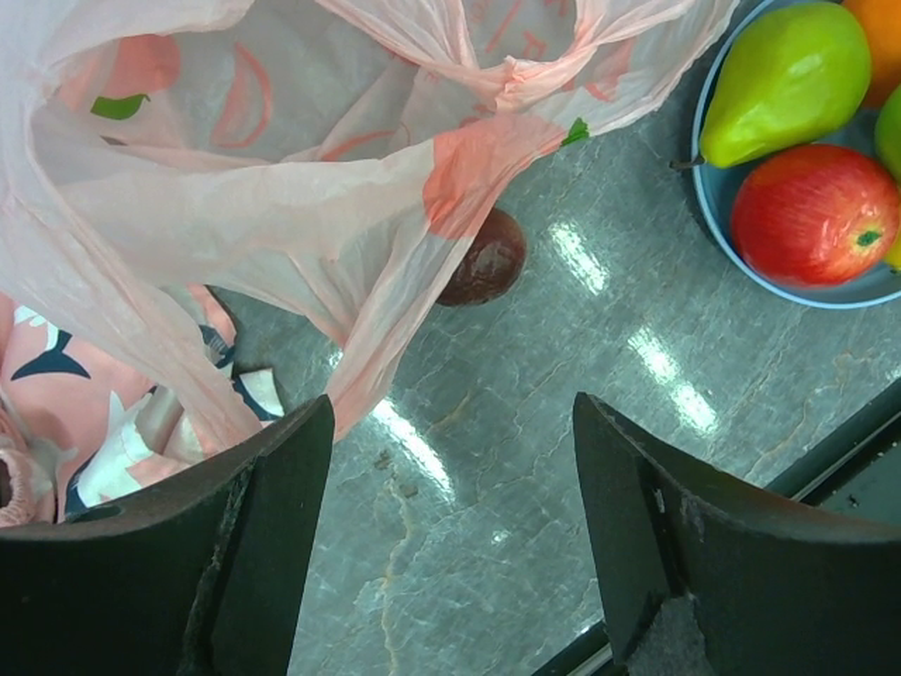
How far apart sideways are the gripper tips and the blue plate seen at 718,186, and in what direction? [cm] Positive means right.
16.2
What distance is the blue plate from the camera at? [cm]
33.8
how far till the fingertips are even with the red apple seen at 818,210
[cm]
14.8
side-to-side offset of the green pear seen at 793,83 from fingertips
[cm] Use signs: + is right.
17.5
What lateral correction lines the TCP up with the red apple seen at 818,210? [cm] Positive means right.
18.6
Determine the axial distance between the fingertips and the green pear seen at 793,83. [cm]
20.0
